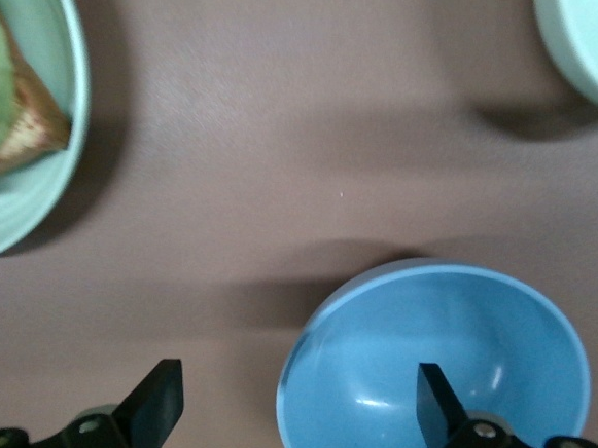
Hey, is the pale green bowl @ (595, 24) within 0.39 meters of your fingertips right now?
Answer: yes
How far is the blue bowl @ (511, 355) from my fingertips?
Answer: 0.114 meters
